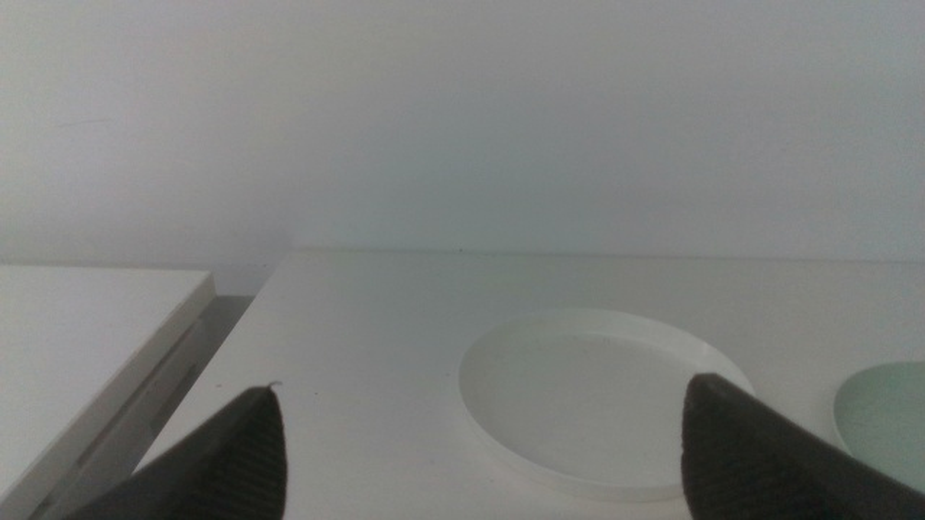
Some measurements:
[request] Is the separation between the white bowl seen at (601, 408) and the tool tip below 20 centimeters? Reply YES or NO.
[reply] NO
